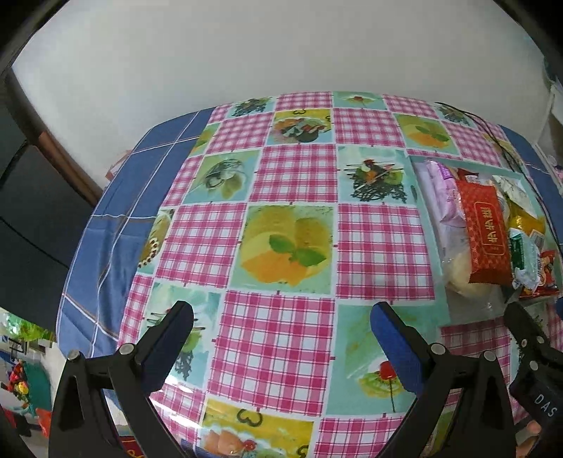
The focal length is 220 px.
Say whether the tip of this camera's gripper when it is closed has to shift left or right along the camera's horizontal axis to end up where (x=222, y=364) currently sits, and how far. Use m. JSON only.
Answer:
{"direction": "left", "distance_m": 0.063}

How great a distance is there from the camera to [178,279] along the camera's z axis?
10.38 inches

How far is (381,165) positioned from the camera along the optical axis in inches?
11.46

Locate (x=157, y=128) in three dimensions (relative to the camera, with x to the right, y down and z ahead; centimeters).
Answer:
(-39.4, -36.6, 54.3)

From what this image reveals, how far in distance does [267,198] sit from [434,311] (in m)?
0.26

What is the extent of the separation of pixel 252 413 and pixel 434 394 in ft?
0.64

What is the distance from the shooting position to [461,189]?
0.19 metres

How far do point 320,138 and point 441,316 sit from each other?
32.2cm

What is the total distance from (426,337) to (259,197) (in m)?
0.28

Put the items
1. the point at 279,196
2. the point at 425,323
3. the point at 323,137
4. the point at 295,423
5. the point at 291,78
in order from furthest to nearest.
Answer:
the point at 291,78, the point at 323,137, the point at 279,196, the point at 425,323, the point at 295,423

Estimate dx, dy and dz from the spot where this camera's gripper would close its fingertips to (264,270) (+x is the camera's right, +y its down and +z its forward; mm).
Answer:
(-18, -2, 117)

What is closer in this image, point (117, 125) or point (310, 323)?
point (310, 323)

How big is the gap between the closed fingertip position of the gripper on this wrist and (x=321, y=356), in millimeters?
104

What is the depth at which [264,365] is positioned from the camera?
0.633 ft

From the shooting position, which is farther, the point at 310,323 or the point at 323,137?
the point at 323,137

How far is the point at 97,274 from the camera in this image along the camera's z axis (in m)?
0.30

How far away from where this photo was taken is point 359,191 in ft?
0.91

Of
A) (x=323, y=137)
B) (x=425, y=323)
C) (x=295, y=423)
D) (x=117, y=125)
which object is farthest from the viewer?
(x=117, y=125)

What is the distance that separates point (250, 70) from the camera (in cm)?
40.2

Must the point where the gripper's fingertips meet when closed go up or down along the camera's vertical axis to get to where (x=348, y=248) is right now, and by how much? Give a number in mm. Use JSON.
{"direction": "up", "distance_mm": 27}

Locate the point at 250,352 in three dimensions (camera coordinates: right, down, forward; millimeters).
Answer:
(-31, 115, 203)

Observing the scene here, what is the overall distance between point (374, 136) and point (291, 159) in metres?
0.15

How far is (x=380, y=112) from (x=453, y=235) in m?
0.30

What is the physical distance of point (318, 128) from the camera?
1.150ft

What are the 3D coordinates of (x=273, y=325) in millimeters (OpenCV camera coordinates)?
(-8, 87, 214)

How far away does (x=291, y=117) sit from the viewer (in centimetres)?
38.3

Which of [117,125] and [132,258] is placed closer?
[132,258]
